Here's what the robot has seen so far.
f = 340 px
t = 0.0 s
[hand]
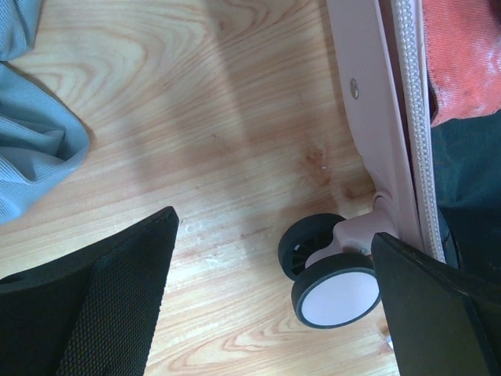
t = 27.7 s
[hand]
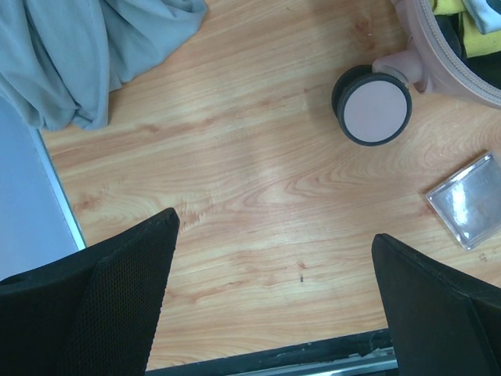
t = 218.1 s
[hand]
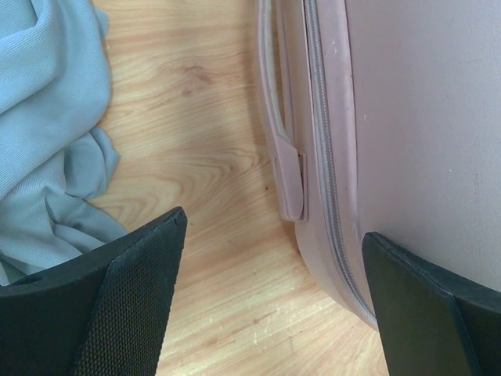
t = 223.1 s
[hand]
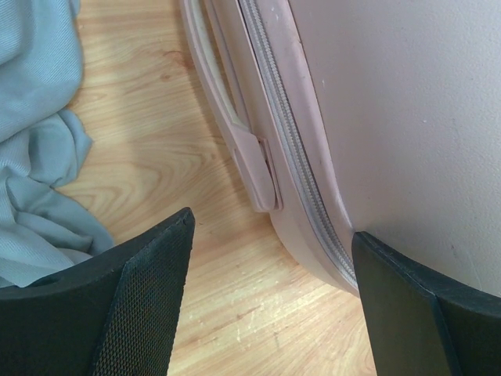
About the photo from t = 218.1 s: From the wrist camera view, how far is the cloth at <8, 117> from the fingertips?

The gap is 18.4 cm.

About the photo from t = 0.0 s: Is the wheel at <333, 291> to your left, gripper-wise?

No.

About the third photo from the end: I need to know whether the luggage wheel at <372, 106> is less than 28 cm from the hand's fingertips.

Yes.

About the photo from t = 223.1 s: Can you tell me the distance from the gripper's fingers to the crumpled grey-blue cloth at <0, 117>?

16.6 cm from the fingertips.

